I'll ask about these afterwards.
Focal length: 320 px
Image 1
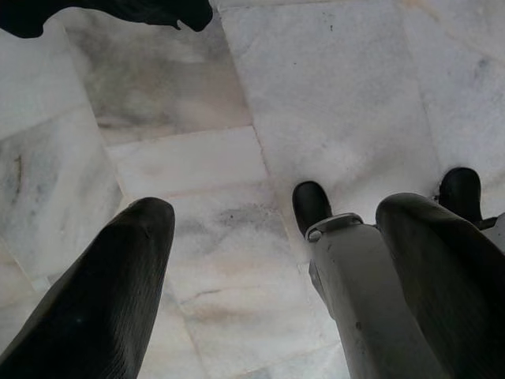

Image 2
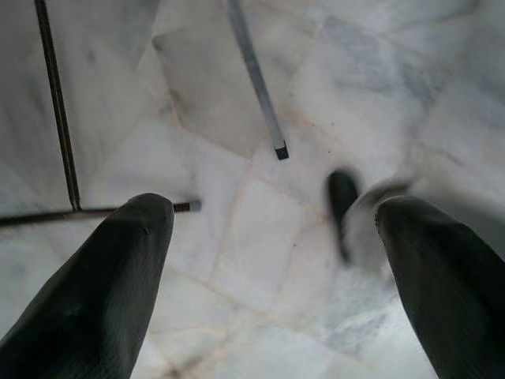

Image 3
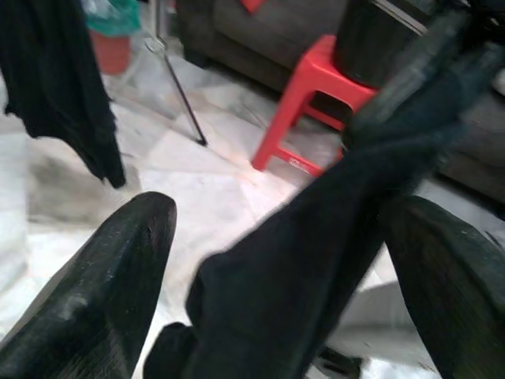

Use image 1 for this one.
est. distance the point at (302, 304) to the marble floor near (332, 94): 42.0 cm.
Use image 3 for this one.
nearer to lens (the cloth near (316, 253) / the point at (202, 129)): The cloth near (316, 253).
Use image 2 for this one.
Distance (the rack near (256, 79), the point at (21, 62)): 60.8 cm.
